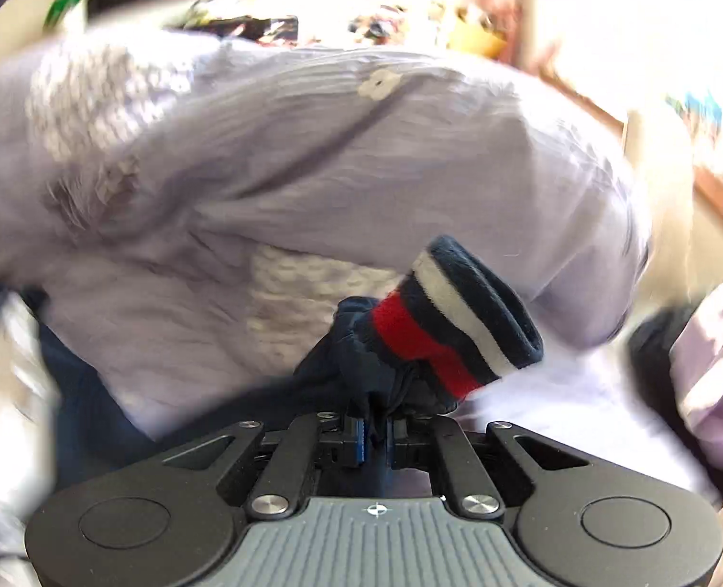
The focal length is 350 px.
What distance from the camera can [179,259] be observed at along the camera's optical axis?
13.47 inches

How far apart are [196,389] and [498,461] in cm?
26.0

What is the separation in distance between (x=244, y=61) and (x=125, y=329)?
275mm

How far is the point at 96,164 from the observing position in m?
0.273

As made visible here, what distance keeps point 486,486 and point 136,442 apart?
10.78 inches

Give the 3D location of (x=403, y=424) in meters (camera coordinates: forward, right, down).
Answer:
(0.095, 0.012, 0.037)

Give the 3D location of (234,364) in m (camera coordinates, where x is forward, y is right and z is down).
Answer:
(0.281, -0.107, 0.059)

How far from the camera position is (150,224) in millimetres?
335

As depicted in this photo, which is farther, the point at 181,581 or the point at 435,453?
the point at 435,453

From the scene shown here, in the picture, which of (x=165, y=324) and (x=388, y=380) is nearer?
(x=388, y=380)

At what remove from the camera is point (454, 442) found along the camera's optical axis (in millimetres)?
76

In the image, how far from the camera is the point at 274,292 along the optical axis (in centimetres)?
29.1

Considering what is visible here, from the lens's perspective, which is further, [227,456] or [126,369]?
[126,369]

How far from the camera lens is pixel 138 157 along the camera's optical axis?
0.894 ft

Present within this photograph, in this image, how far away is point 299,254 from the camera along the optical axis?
28.0 cm

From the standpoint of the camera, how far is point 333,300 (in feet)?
0.856

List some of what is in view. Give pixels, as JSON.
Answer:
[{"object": "striped cuff", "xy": [456, 320]}]

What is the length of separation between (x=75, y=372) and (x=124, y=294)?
9.9 centimetres
